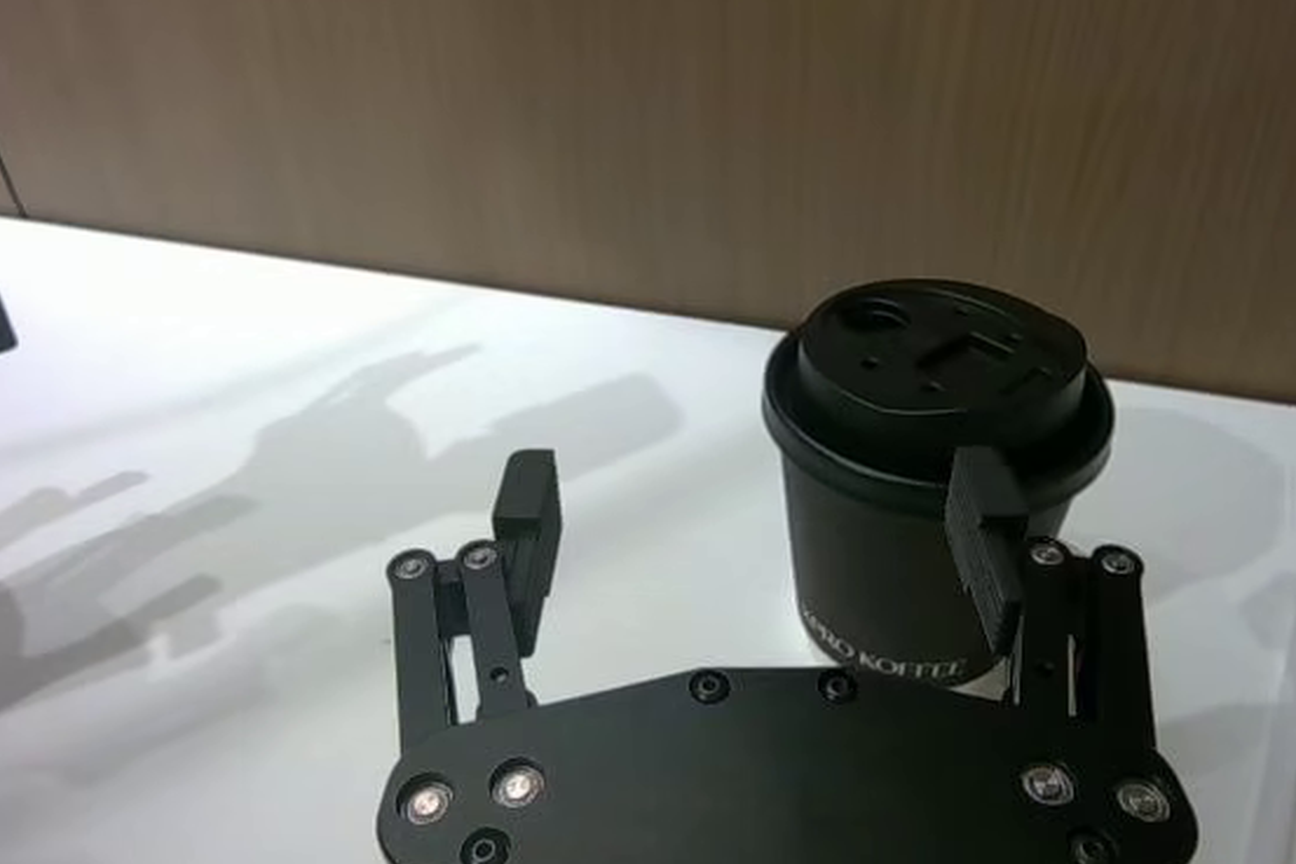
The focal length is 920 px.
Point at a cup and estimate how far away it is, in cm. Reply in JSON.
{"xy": [880, 492], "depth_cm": 21.4}
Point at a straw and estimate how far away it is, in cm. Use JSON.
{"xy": [1294, 729], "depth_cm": 26.2}
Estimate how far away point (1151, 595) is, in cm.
30.6
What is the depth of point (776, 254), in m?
0.432
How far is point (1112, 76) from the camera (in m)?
0.350
